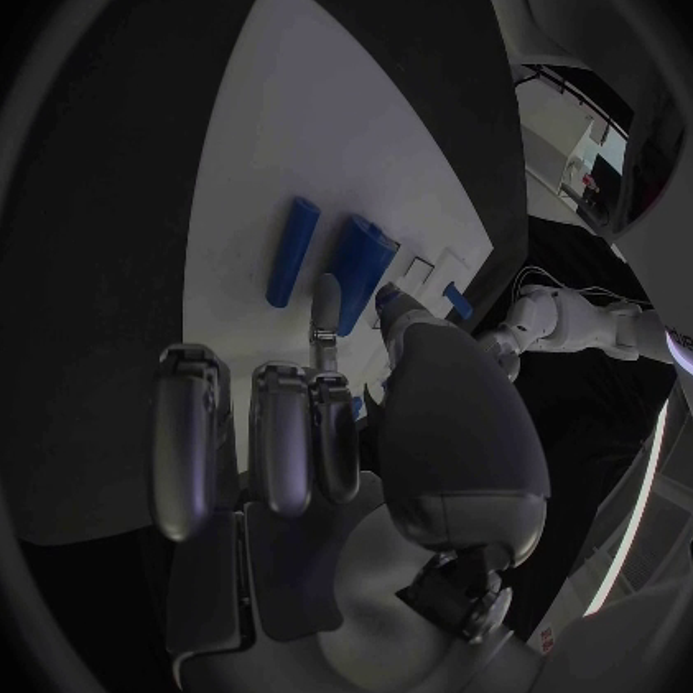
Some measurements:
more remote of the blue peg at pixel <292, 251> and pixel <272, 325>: pixel <272, 325>
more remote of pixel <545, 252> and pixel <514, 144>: pixel <545, 252>
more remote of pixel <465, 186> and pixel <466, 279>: pixel <466, 279>
